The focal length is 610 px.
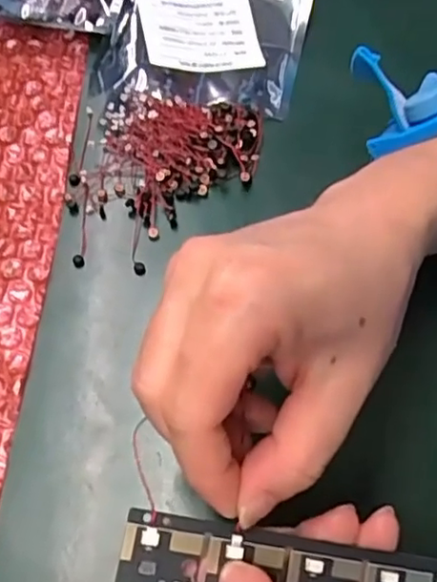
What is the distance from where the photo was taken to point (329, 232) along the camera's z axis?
0.164 metres

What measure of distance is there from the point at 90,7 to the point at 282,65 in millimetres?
103

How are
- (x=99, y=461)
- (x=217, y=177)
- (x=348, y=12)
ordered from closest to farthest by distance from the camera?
(x=99, y=461) < (x=217, y=177) < (x=348, y=12)

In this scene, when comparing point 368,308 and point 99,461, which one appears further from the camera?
point 99,461

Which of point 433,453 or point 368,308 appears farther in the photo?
point 433,453

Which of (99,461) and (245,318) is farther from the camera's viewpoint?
(99,461)

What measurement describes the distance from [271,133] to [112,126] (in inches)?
2.98

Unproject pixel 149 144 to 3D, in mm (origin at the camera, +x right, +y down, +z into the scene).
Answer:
(-32, -68, 284)

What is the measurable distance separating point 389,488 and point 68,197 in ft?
0.596

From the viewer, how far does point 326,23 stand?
1.061ft

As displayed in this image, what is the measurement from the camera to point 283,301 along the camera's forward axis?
0.141 m

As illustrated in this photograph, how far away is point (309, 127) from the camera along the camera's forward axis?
0.301 m

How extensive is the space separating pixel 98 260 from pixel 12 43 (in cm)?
14.0

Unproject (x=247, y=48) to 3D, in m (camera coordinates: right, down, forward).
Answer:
(0.014, -0.123, 0.312)

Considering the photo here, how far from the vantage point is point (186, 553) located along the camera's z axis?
0.156 meters

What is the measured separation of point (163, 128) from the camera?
285 mm

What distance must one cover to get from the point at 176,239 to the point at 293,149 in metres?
0.074

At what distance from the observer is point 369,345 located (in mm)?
157

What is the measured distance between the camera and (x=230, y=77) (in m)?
0.305

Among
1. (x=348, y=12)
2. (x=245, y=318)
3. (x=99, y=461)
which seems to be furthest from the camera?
(x=348, y=12)

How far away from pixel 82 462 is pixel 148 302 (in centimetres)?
6.9

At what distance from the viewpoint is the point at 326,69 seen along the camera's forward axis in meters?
0.316

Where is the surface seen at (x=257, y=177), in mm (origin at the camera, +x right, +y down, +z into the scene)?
(18, -52, 284)
